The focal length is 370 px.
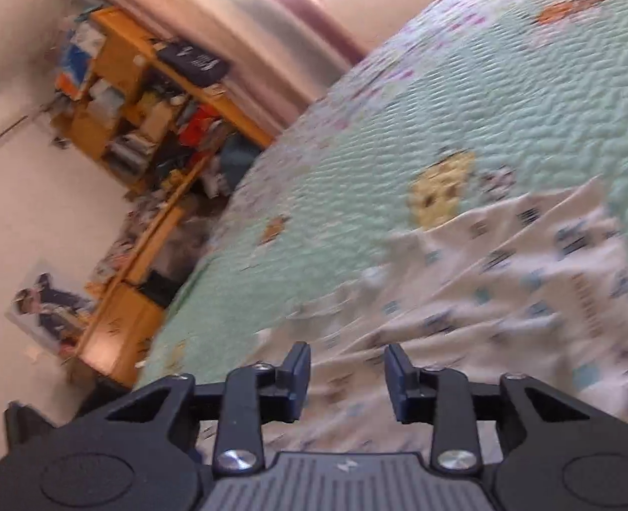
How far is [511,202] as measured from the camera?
20.4 cm

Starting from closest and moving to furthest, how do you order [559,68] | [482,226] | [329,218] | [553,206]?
[553,206] → [482,226] → [559,68] → [329,218]

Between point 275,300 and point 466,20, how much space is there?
667 millimetres

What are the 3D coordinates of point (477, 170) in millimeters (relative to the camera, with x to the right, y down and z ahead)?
(129, -69, 273)

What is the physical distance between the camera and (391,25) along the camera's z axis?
5.995 ft

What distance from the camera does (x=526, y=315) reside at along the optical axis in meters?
0.155

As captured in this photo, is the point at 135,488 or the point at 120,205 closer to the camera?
the point at 135,488

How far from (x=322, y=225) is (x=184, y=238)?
203.2 centimetres

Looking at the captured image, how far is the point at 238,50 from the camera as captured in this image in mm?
1954

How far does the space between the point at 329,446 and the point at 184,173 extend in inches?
89.24

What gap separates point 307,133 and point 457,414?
1072 millimetres

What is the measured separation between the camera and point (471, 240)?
22.2 centimetres

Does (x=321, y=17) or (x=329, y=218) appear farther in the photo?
(x=321, y=17)

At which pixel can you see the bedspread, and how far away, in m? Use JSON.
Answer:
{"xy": [599, 100], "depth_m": 0.192}

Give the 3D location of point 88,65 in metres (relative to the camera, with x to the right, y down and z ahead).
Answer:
(-1.458, -1.189, 1.825)

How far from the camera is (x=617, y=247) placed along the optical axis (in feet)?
0.419

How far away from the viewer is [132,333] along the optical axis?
1455 mm

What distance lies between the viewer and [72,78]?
1885mm
